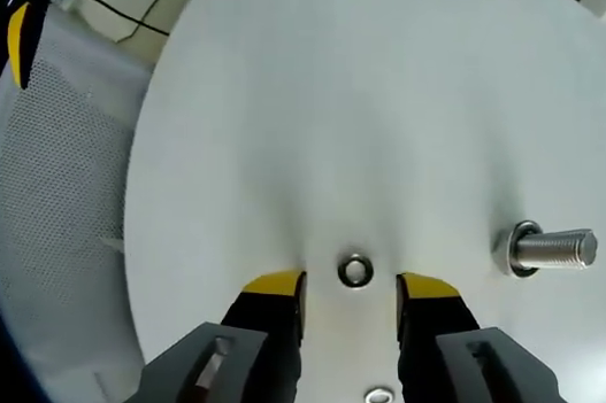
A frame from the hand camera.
required jaw opening for the washer	19mm
